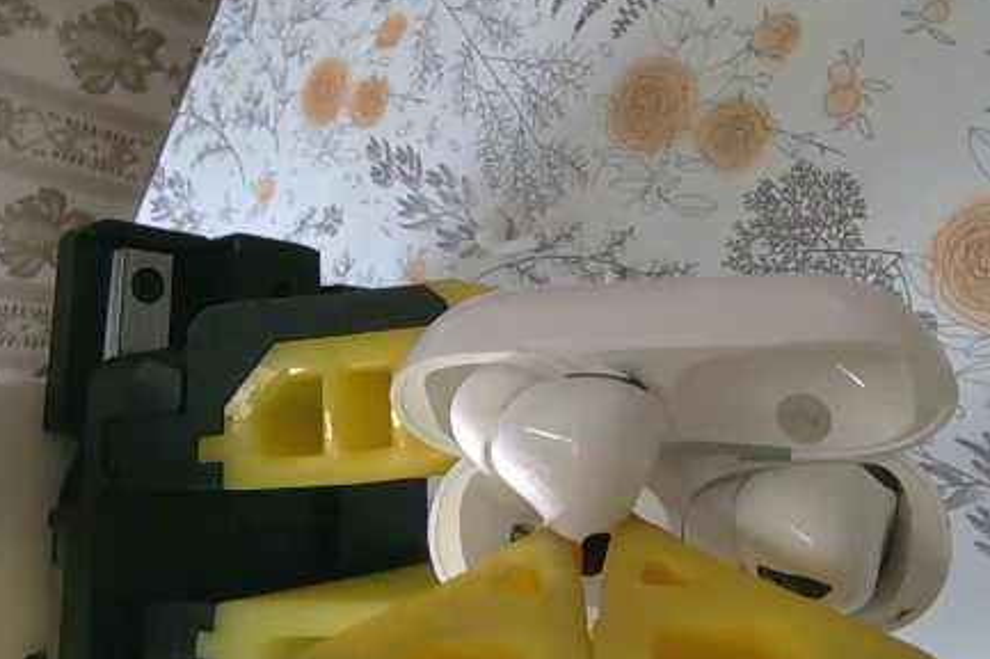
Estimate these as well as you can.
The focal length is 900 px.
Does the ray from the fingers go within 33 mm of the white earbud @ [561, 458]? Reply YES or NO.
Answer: YES.
